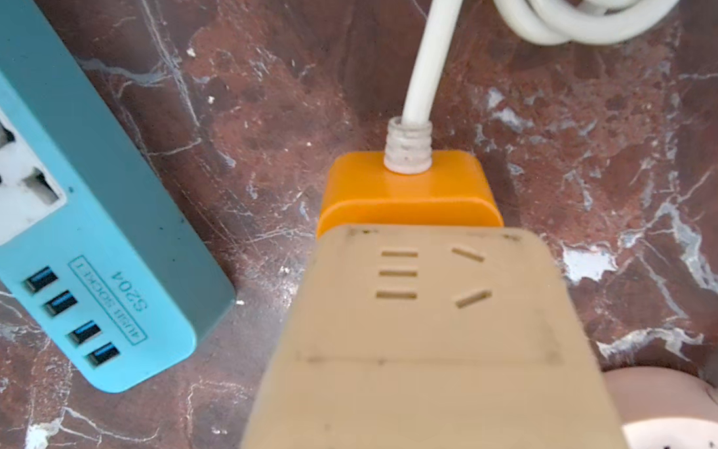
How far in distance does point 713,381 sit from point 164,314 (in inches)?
8.68

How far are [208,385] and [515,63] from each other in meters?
0.182

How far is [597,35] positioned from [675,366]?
0.136 m

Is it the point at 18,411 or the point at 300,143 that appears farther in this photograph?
the point at 18,411

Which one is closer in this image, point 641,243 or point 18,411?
point 641,243

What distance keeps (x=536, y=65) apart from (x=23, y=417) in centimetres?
27.2

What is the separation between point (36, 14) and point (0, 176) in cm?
5.2

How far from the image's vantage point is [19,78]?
15.0cm

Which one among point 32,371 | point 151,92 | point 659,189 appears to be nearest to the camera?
point 659,189

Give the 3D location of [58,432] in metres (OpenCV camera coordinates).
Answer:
(-0.140, 0.093, 0.237)

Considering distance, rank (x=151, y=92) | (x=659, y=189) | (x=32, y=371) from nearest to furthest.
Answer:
(x=659, y=189)
(x=151, y=92)
(x=32, y=371)

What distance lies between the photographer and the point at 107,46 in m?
0.170

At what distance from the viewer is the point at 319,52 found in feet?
0.513

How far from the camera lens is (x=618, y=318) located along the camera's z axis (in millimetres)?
168

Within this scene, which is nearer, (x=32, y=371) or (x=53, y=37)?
(x=53, y=37)

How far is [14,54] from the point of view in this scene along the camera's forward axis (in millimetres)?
152

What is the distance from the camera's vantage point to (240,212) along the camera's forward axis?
0.595 ft

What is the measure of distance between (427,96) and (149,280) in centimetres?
10.9

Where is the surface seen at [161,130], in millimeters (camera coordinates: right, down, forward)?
(-70, -32, 176)

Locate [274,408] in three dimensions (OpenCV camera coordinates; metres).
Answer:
(-0.011, 0.024, 0.064)

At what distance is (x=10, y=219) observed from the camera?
0.162 metres

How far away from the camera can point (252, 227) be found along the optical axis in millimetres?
183

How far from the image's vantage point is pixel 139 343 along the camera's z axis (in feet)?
0.559
